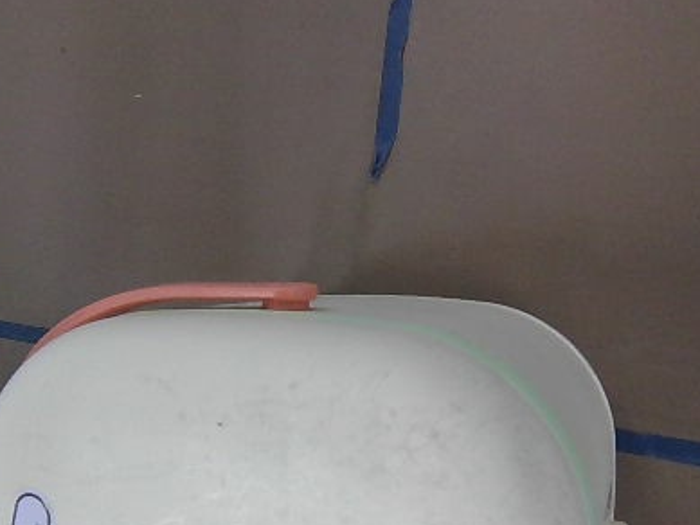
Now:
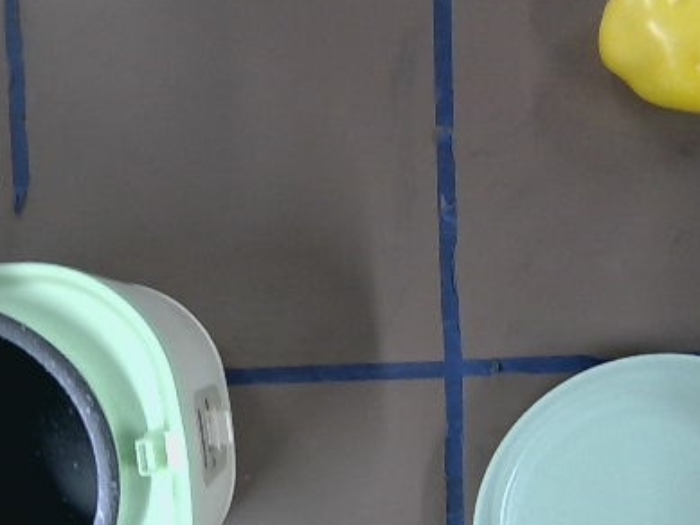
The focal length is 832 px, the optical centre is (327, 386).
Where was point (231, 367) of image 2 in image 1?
[620, 428]
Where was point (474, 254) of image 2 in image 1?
out of view
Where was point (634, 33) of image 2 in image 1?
out of view
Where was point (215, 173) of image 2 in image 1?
[655, 155]
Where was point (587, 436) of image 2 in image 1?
out of view
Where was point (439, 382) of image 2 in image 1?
out of view
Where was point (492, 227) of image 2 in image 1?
out of view
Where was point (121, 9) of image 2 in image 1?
out of view
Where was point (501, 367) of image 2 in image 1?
out of view
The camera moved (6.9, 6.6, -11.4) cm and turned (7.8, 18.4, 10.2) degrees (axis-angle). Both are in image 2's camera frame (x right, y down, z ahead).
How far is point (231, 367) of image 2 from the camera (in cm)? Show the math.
In image 1: (620, 428)
Lens distortion: small
Corrected for the turn = (620, 428) rotated by (-7.8, -18.4, -10.2) degrees = (357, 510)
Shift in y = 510 − 367 = 143 px
Pixels from centre = 510 − 386 = 124 px
Depth = (focal length × move down − pixels from centre × move ahead) / shift = (832 × 6.6 − 124 × (-11.4)) / 143 = (5491.2 − (-1413.6)) / 143 = 6904.8 / 143 = 48.3 cm
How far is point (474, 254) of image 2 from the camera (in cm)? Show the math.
In image 1: out of view, so can't triangulate
Depth by eye ≈ 47.1 cm
